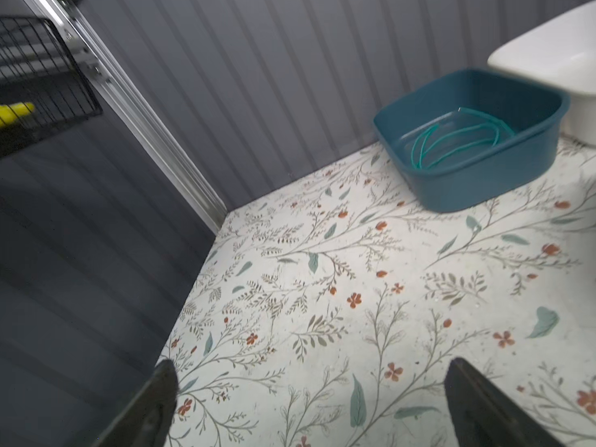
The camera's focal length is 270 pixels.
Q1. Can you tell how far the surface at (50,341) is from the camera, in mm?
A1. 340 mm.

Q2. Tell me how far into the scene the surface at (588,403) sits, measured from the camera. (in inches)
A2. 5.9 in.

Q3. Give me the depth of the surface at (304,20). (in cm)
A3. 46.6 cm.

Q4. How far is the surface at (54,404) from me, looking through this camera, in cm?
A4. 32.5 cm.

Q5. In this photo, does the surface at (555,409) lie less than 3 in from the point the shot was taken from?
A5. Nope.

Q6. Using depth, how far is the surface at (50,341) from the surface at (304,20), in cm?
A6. 56.1 cm.

